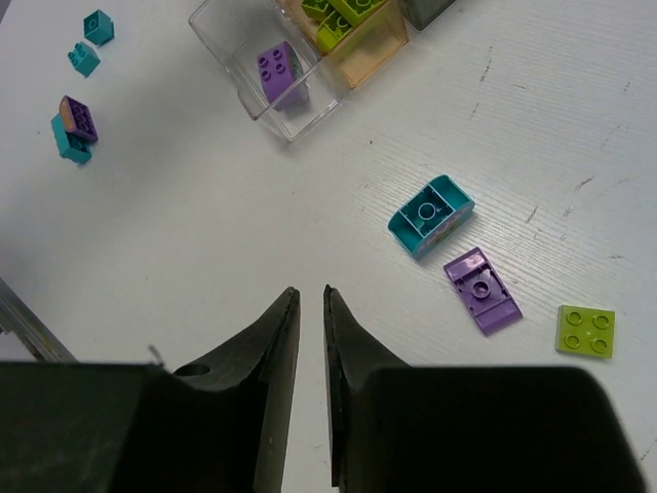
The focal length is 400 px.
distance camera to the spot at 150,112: 50.8cm
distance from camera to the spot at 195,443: 4.7cm
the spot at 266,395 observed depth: 7.6cm
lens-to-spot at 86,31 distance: 55.7cm
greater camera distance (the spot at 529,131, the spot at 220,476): The spot at 529,131
